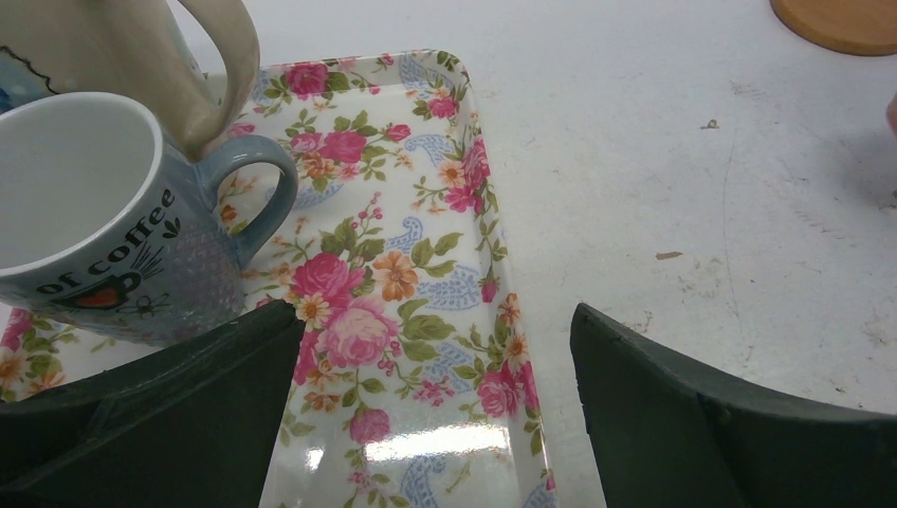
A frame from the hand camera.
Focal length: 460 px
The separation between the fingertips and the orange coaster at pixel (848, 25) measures 33 centimeters.
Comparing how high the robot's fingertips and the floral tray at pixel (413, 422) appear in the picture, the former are higher.
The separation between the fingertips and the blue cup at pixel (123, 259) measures 9 centimeters.
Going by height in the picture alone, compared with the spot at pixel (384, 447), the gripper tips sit higher.
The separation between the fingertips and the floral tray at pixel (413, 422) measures 6 centimeters.
